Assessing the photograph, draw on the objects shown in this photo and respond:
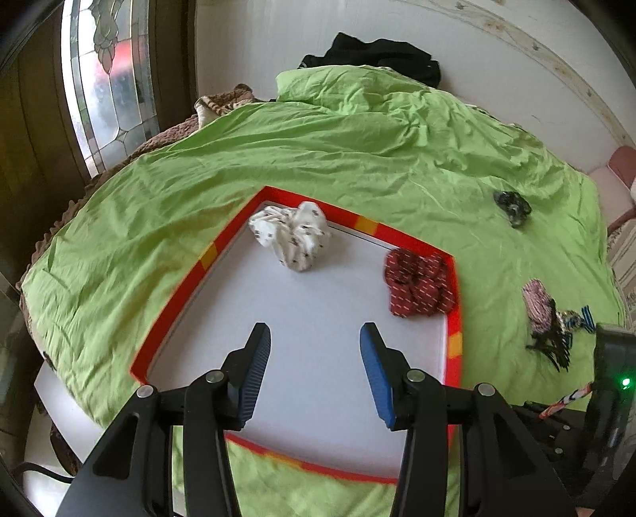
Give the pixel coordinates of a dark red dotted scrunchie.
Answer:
(417, 284)

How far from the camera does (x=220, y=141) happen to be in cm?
41.2

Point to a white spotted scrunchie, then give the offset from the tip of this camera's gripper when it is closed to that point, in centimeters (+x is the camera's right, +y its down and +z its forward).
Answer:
(292,239), offset (-2.3, -6.1, 10.8)

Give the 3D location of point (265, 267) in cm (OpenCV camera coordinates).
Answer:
(-5.3, 0.2, 25.1)

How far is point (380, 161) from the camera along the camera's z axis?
0.46 metres

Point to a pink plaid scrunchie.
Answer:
[537, 304]

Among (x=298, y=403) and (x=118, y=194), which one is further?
(x=118, y=194)

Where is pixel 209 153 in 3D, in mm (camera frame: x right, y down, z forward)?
(-204, -215, 400)

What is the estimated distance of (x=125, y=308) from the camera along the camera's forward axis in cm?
19.0

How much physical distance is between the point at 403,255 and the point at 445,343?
10.7 cm

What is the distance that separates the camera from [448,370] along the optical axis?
0.20 metres

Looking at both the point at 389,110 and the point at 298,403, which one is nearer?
the point at 298,403

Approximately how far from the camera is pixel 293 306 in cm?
22.9

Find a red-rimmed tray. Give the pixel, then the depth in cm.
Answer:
(174,306), 19.0 cm

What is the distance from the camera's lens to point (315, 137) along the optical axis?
0.45 m

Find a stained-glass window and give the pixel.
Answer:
(103, 80)

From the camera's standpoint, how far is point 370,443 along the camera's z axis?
0.16m

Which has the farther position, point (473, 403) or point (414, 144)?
point (414, 144)

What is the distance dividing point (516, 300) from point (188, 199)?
1.669 ft

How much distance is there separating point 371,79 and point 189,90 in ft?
2.66

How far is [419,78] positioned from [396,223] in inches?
20.55

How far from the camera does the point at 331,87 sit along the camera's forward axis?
1.642ft
